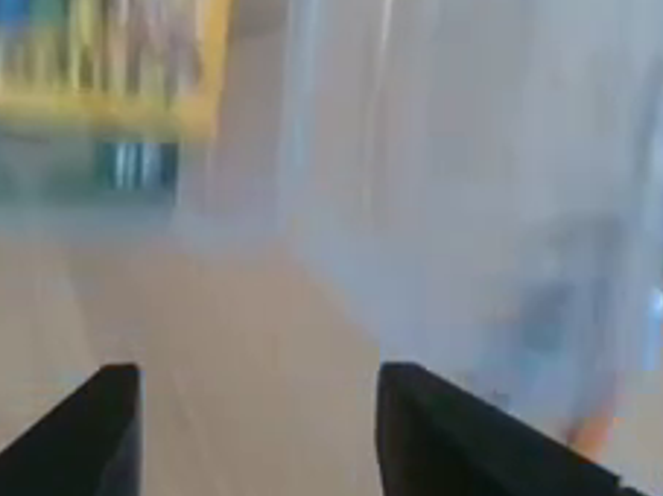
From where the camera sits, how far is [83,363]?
23.6 cm

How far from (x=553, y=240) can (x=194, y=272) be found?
11.1cm

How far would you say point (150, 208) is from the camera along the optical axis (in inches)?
9.32

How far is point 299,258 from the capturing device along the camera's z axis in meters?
0.257

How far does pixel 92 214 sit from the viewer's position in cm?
23.0

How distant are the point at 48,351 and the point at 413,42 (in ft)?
0.414

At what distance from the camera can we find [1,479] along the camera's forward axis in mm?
71

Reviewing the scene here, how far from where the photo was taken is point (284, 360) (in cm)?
26.1

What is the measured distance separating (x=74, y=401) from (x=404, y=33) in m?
0.190

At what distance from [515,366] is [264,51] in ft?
0.402

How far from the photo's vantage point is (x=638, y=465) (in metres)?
0.323

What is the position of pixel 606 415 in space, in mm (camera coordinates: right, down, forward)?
(84, 53, 314)

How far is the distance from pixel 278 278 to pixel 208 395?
1.43 inches

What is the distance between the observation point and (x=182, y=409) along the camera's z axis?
0.819 feet

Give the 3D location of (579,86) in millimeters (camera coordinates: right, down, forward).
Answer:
(70, -47, 287)

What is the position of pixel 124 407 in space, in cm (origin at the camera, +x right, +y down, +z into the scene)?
(-2.0, 1.5, 8.8)

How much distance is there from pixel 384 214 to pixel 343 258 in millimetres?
17

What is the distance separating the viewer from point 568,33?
11.12 inches
